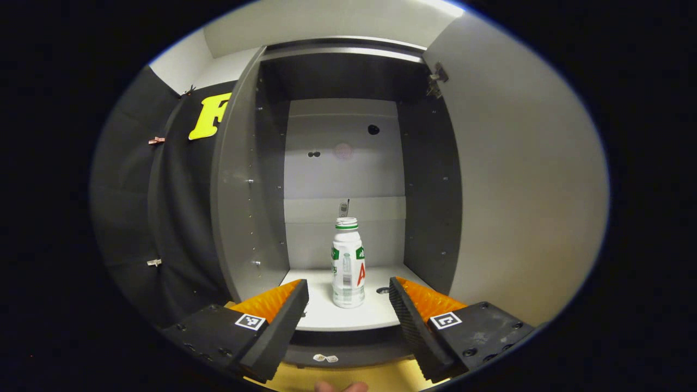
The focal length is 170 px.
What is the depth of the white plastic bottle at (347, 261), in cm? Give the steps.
True size ≈ 5.9 cm
Edge pixels: (331, 261), (365, 261)
Size in pixels = 365 - 331 = 34 px
Distance = focal length * true size / size in pixels = 170 * 5.9 / 34 = 29.5 cm
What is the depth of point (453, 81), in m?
0.20
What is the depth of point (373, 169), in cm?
51.8
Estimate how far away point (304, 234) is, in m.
0.50
